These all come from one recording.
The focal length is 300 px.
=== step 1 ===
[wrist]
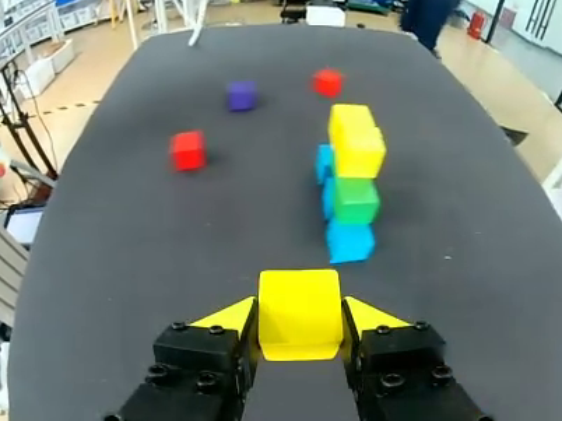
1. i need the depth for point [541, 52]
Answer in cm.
218.8
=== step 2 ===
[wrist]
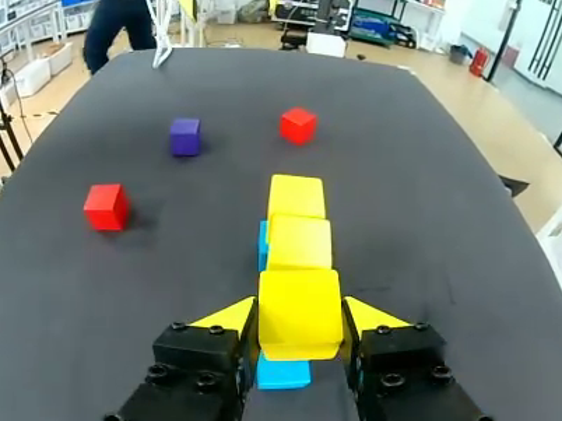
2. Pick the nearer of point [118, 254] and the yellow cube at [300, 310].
yellow cube at [300, 310]
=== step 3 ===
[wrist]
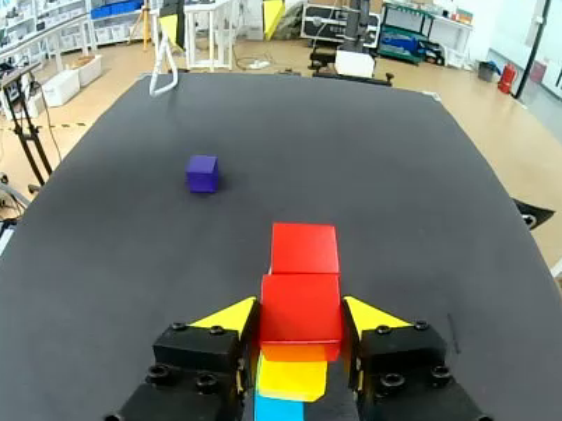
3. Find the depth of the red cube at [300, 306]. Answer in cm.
10.8
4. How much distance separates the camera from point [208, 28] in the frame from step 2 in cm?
313.1
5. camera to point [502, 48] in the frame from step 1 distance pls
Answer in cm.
288.1
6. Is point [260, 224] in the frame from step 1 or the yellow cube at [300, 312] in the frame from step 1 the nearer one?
yellow cube at [300, 312] in the frame from step 1
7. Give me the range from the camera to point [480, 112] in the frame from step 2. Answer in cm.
241.5
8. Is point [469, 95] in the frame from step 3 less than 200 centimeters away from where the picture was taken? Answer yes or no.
No
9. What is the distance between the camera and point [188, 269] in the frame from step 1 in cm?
24.5
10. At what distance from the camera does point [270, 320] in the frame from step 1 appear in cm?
10.0
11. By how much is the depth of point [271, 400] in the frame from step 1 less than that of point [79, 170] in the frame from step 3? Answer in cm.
16.4
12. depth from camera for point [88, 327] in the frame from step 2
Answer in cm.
17.7
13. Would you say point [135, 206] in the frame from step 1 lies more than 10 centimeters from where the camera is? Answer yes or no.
Yes
